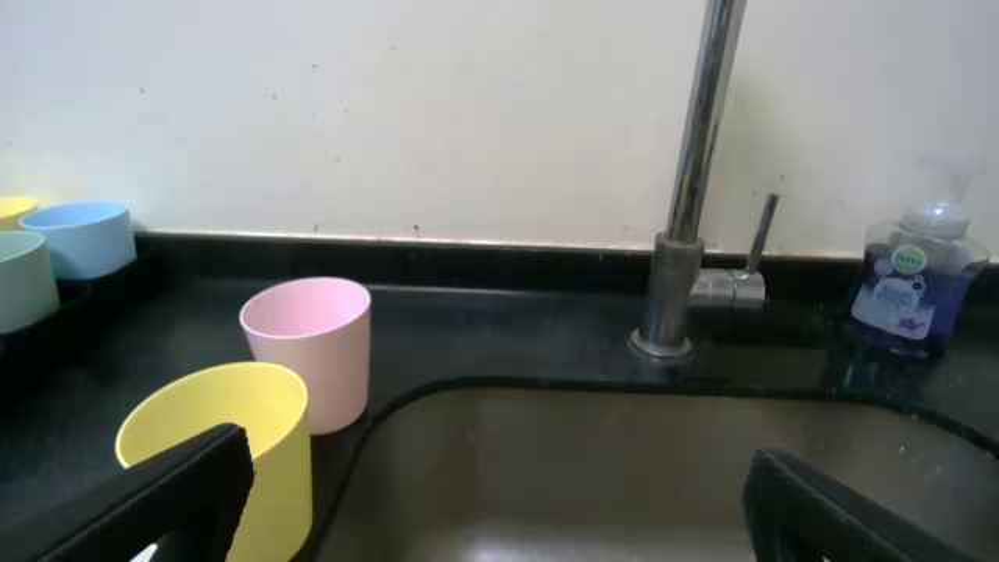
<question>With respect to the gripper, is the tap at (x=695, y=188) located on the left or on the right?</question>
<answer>Right</answer>
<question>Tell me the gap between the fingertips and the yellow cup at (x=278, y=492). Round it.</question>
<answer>About 17 centimeters</answer>
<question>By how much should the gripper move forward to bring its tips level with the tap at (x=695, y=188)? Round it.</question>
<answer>About 29 centimeters</answer>
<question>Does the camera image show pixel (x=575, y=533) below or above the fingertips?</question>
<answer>Below</answer>
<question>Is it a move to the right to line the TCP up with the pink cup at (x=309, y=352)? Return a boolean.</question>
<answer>False</answer>
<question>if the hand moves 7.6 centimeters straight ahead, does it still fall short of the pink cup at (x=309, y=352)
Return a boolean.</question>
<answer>True</answer>
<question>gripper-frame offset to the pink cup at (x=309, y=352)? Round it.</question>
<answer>Left 11 centimeters, then down 9 centimeters, then forward 17 centimeters</answer>
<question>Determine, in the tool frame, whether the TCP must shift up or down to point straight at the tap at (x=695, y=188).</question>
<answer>Down</answer>
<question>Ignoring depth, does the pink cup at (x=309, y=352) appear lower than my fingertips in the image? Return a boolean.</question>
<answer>False</answer>
